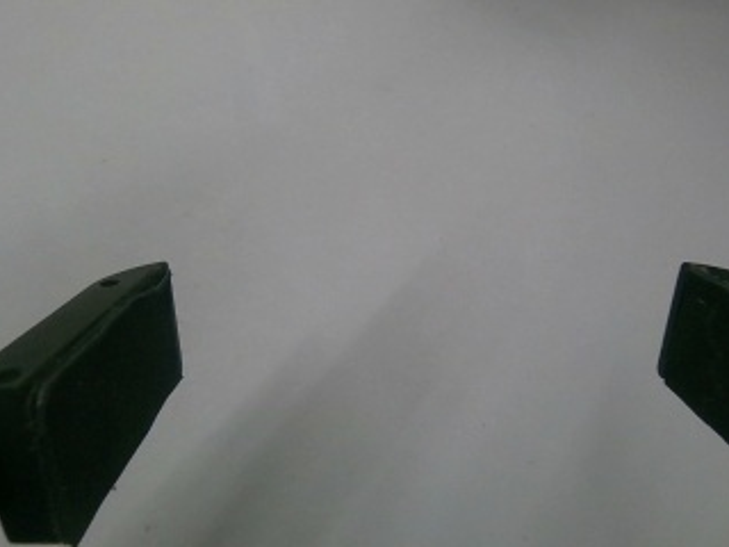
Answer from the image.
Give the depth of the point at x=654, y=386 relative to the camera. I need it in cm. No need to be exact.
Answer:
Its depth is about 16 centimetres.
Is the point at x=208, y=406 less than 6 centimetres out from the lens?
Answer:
no
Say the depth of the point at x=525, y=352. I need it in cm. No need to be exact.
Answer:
Somewhere near 16 centimetres.
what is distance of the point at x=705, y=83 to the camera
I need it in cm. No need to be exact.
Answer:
It's about 26 centimetres away.
